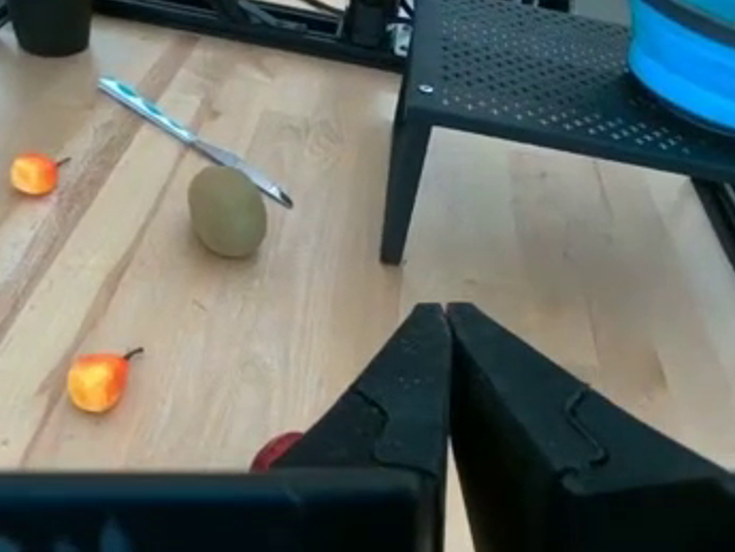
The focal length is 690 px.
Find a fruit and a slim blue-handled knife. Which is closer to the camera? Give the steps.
Fruit: at (226, 201), depth ≈ 46.9 cm
Slim blue-handled knife: at (111, 88), depth ≈ 61.3 cm
Comparison: 46.9 < 61.3
Closer to the camera: fruit
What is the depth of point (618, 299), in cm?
52.5
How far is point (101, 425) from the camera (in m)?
0.371
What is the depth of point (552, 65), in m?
0.508
